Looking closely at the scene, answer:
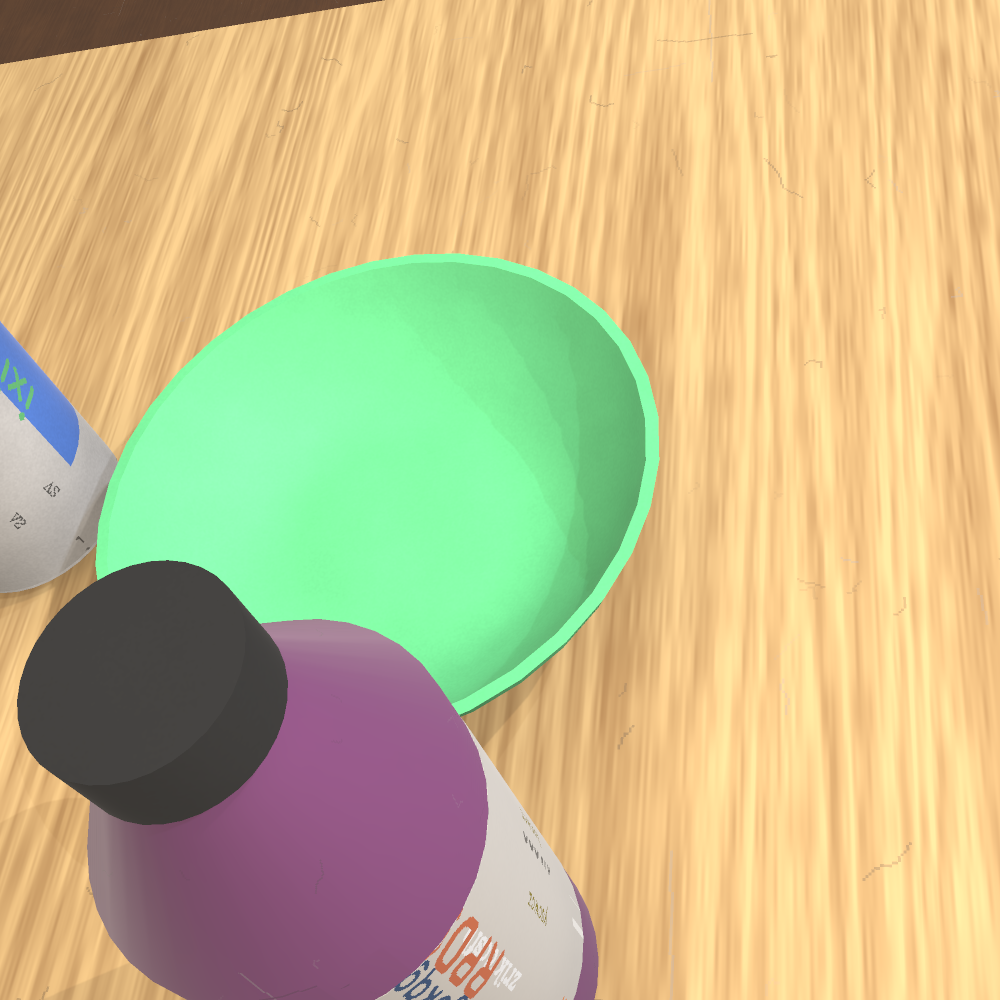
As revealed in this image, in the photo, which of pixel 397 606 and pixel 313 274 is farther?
pixel 313 274

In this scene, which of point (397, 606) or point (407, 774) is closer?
point (407, 774)

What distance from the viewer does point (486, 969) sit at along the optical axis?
204mm

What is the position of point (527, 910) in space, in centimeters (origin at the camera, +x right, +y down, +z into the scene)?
(0.4, 6.7, 21.5)

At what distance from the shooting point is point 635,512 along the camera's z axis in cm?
28.2

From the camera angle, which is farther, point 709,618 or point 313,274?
point 313,274

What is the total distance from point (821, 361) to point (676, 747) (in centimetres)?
10.9

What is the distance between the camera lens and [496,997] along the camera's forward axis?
0.696 ft

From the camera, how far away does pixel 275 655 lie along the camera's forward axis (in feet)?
0.543

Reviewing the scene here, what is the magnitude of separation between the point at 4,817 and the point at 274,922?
0.176 meters

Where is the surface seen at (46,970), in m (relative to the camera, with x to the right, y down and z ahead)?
(-0.102, 0.105, 0.293)

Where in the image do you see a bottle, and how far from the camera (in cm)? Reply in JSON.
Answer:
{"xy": [290, 806], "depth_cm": 16.6}

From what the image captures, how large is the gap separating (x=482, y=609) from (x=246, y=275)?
6.05 inches

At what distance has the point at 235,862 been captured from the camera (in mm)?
166

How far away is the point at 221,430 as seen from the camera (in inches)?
13.66

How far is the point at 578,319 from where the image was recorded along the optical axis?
0.321 metres

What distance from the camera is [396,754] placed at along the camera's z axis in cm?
17.8

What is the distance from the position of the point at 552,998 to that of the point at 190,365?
18.9 centimetres
